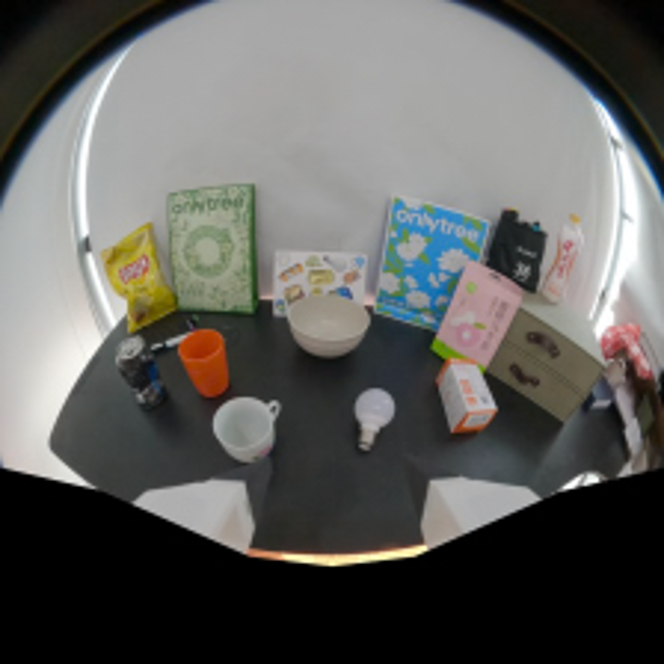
Locate a dark table and estimate the distance from the camera (inches). 318,475, 11.9 in
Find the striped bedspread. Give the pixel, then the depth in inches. I can't tell, because I don't see any striped bedspread.
Camera-to-spot at 238,366 range? approx. 17.6 in
distance from camera to the spot at 208,306? approx. 22.3 in
Can the camera see the brown box right now? (yes/no) yes
Looking at this photo, what's the depth of the small orange-white box? approx. 13.8 in
